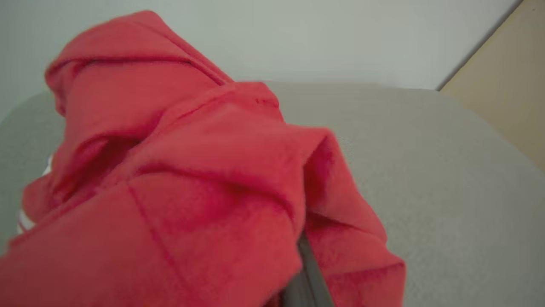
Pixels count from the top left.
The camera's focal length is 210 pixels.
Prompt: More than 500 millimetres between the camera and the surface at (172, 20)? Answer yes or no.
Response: No.

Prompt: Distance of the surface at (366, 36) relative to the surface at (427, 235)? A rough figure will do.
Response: Around 476 millimetres.

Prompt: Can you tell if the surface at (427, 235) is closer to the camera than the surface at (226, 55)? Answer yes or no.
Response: Yes.

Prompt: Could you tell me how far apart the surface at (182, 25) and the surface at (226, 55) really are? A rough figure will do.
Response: Around 88 millimetres.

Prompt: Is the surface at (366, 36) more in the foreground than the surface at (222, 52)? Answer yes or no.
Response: No.

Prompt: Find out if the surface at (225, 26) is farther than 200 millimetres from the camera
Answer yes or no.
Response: Yes.

